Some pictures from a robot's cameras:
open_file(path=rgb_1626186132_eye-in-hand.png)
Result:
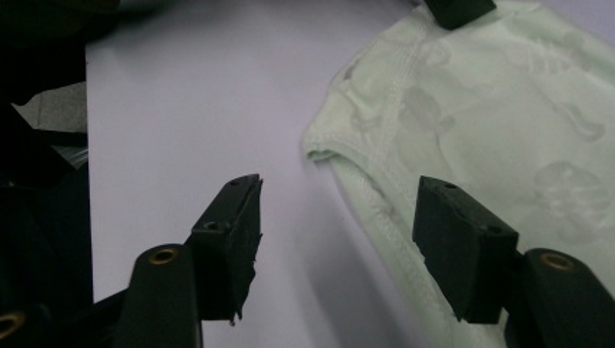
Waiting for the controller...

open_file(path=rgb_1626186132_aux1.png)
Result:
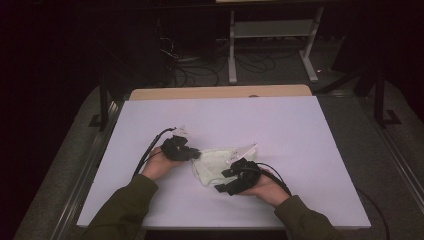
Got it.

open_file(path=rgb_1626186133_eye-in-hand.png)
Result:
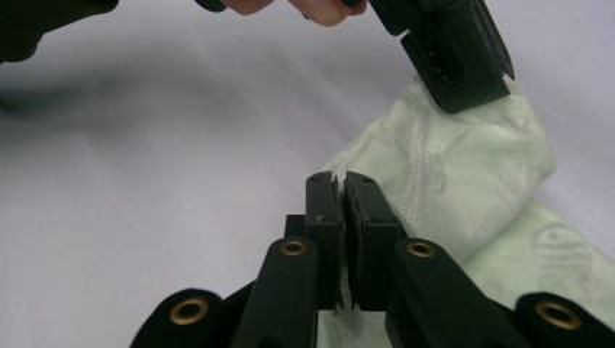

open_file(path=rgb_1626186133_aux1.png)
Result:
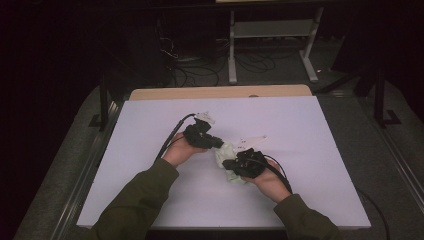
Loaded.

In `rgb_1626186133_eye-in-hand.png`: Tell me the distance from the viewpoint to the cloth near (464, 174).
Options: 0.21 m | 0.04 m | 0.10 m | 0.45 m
0.10 m
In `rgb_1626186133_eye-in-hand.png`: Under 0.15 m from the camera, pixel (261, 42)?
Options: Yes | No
No
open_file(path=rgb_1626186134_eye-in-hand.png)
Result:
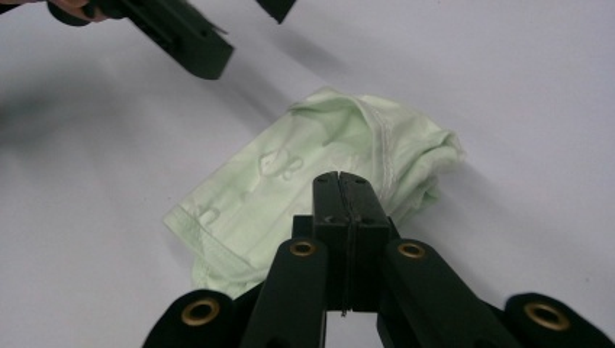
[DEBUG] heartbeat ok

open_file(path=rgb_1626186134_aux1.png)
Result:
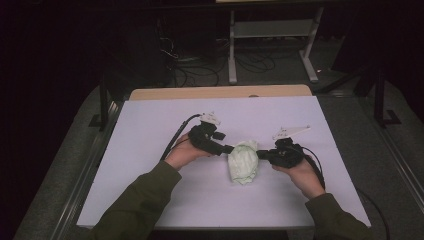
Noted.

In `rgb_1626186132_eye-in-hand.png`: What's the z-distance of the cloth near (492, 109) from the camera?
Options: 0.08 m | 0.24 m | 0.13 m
0.13 m
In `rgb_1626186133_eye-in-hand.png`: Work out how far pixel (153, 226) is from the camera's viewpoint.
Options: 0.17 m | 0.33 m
0.17 m
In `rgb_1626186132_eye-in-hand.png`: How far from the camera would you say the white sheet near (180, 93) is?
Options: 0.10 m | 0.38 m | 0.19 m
0.19 m
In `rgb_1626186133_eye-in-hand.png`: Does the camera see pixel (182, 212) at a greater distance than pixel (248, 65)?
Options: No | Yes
No
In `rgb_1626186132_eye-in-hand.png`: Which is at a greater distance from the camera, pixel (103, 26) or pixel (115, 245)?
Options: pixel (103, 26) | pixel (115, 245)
pixel (103, 26)
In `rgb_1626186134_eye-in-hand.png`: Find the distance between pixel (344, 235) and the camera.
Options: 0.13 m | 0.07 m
0.07 m
